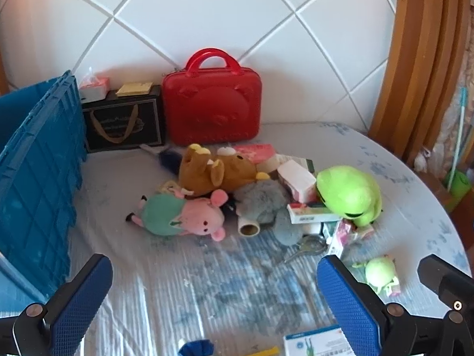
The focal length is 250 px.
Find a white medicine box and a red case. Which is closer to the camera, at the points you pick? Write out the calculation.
White medicine box: pixel (318, 345), depth ≈ 32.9 cm
Red case: pixel (211, 109), depth ≈ 69.9 cm
Depths: 32.9 < 69.9
Closer to the camera: white medicine box
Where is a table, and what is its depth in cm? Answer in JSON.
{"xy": [423, 190], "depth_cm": 64.6}
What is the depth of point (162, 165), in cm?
72.6
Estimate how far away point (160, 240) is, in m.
0.527
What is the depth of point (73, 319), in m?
0.073
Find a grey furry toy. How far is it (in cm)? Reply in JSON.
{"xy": [264, 202], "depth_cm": 49.6}
